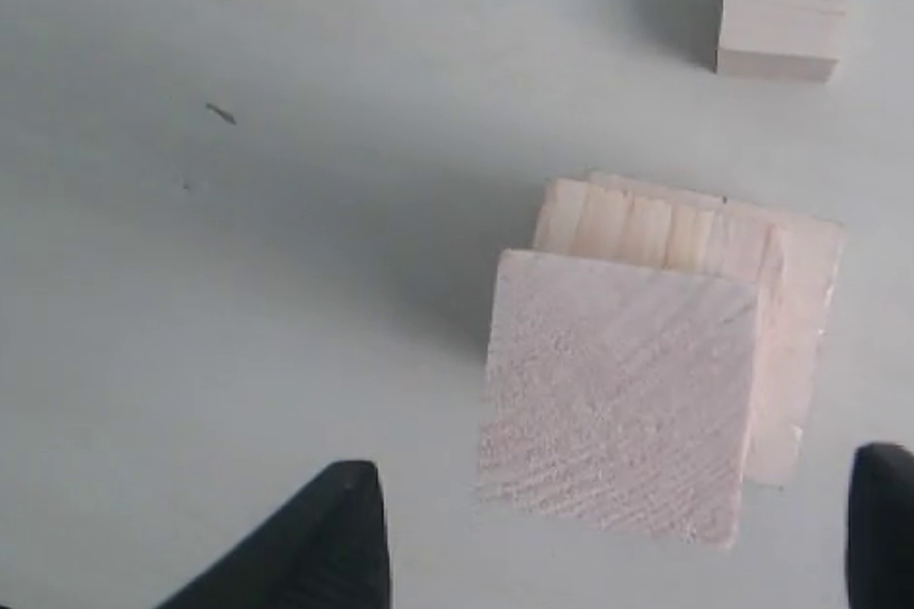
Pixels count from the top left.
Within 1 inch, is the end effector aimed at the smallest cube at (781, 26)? no
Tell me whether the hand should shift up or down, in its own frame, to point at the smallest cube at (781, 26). up
